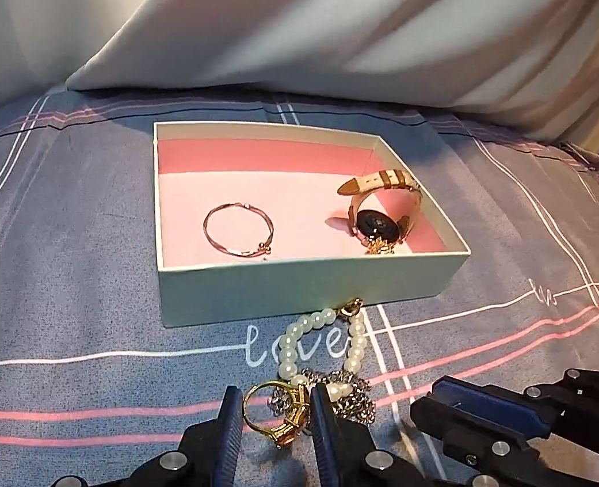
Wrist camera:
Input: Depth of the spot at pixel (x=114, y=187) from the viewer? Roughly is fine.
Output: 26 cm
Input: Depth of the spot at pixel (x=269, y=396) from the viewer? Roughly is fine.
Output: 17 cm
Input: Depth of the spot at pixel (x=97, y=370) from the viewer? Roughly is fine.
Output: 15 cm
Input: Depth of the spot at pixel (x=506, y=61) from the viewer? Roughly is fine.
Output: 40 cm
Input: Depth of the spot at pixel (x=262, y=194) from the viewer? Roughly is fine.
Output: 29 cm
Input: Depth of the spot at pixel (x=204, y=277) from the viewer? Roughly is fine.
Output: 16 cm
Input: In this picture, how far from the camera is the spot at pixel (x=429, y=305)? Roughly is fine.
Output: 25 cm
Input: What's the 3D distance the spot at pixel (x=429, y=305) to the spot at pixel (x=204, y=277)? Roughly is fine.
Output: 17 cm
